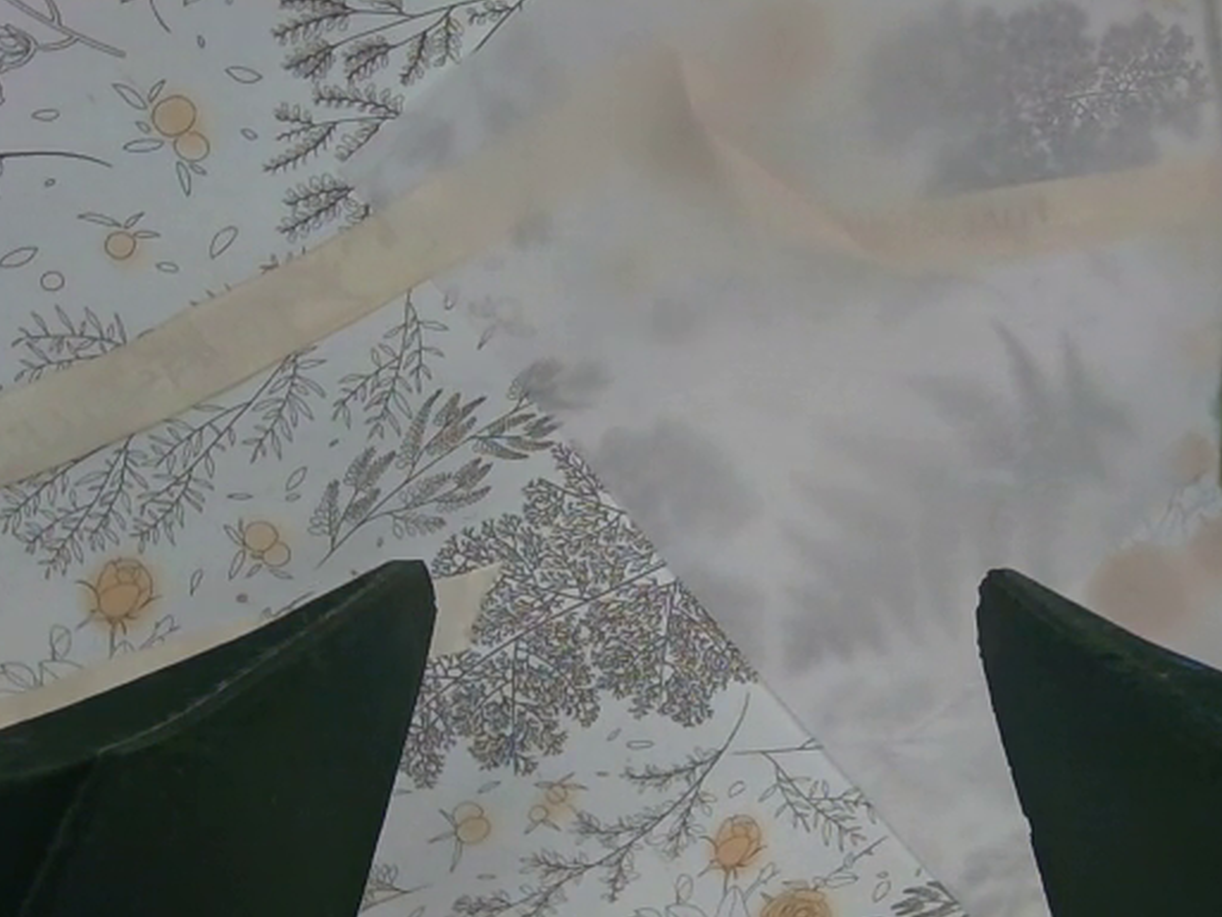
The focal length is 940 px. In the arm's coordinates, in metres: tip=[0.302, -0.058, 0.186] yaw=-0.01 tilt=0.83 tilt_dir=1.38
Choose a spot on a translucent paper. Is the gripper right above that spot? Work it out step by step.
Translucent paper: pixel (875, 298)
Going straight down, the gripper lands at: (614, 496)
Error right in the picture ≈ 0.089 m
Error up in the picture ≈ 0.067 m
Picture right, in the arm's axes = (cos(yaw), sin(yaw)) = (cos(-0.01), sin(-0.01)) = (1.000, -0.010)
Picture up, in the arm's axes = (-sin(yaw), cos(yaw)) = (0.010, 1.000)
Move = error right × picture right + error up × picture up = 0.089 × (1.000, -0.010) + 0.067 × (0.010, 1.000) = (0.090, 0.066) m
Goal = tip + move = (0.302, -0.058) + (0.090, 0.066) = (0.392, 0.008) m
Distance to move = √(0.090² + 0.066²) = 0.112 m
Lined up (within 0.02 m)? 0.112 ≥ 0.02, so no
